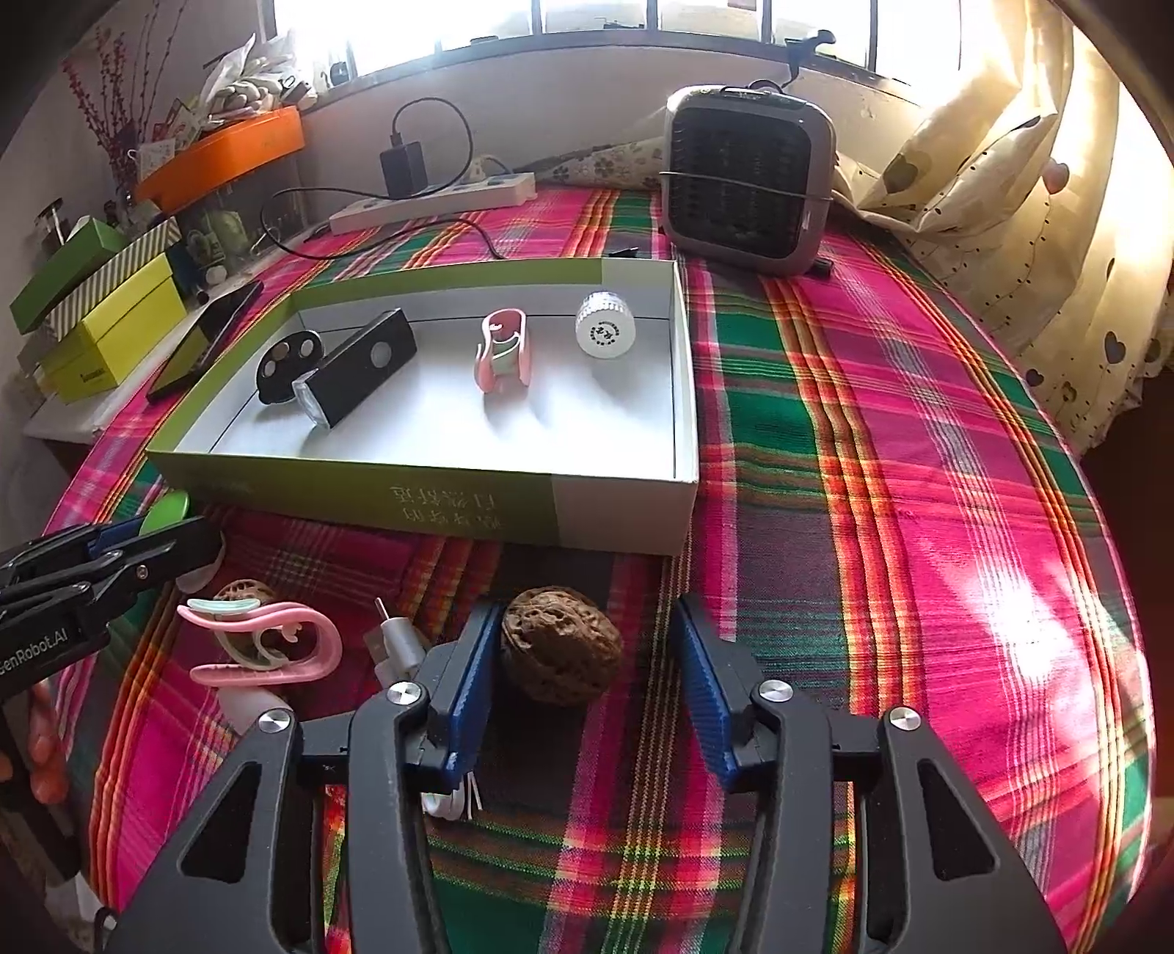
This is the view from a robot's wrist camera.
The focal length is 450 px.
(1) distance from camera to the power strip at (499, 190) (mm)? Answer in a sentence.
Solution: In this image, the depth of the power strip at (499, 190) is roughly 393 mm.
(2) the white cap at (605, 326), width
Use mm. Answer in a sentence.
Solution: The white cap at (605, 326) measures 26 mm across.
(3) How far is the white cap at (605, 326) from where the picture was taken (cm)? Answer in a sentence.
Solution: In this image, the depth of the white cap at (605, 326) is roughly 18.9 cm.
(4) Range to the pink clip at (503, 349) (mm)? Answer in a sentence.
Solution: From the lens, the pink clip at (503, 349) is about 193 mm away.
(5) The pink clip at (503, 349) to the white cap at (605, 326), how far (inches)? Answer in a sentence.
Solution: The segment joining the pink clip at (503, 349) and the white cap at (605, 326) has a length of 1.8 in.
